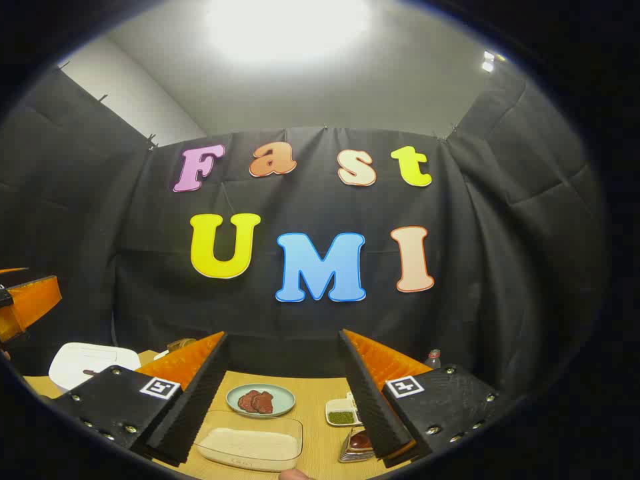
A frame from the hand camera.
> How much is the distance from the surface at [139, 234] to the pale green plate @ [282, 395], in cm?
98.1 centimetres
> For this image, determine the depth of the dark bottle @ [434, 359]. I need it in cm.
41.7 centimetres
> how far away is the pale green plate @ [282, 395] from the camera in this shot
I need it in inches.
19.4 inches
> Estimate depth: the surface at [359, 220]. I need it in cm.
89.9 centimetres
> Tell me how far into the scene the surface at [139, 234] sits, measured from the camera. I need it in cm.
74.1 centimetres
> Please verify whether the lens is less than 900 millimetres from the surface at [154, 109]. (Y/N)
N
